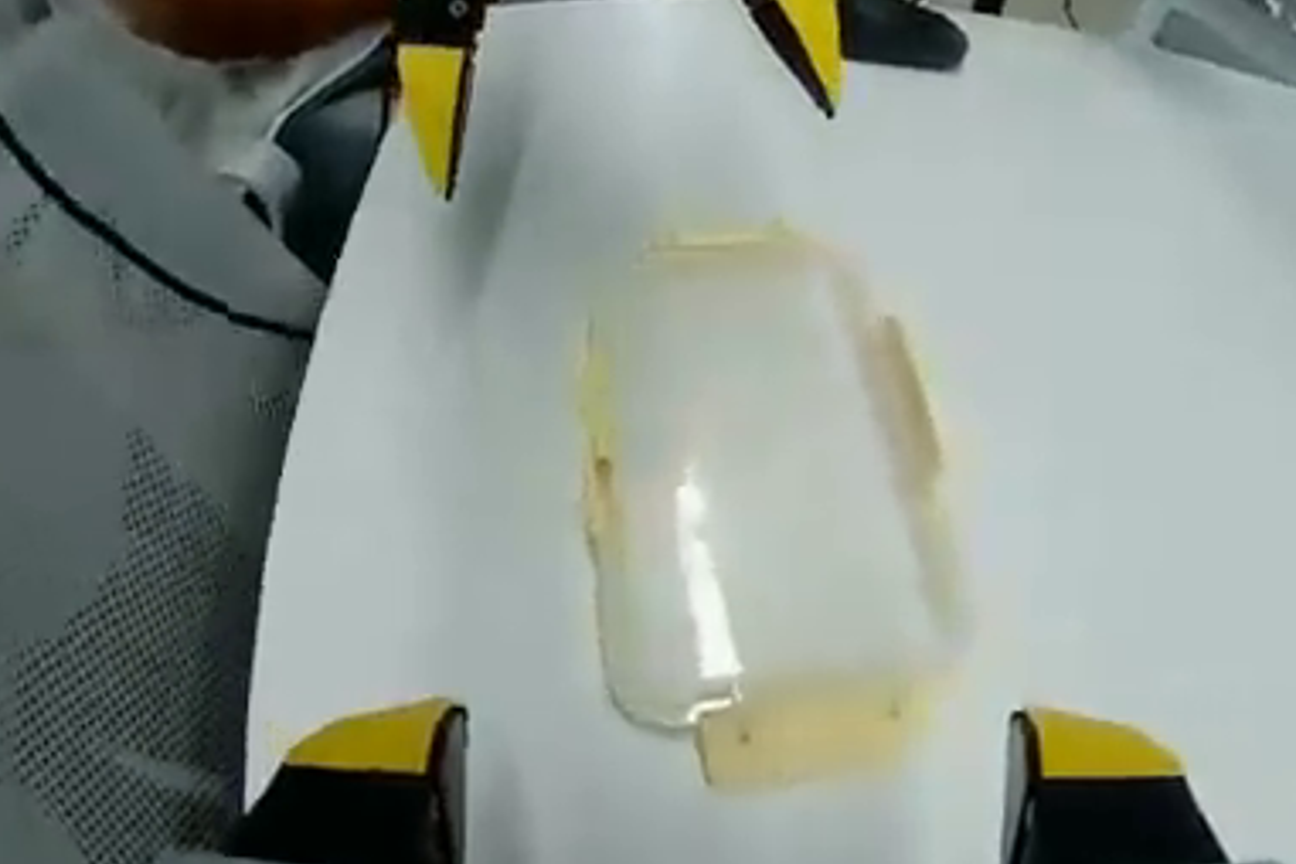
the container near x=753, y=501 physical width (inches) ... 4.6
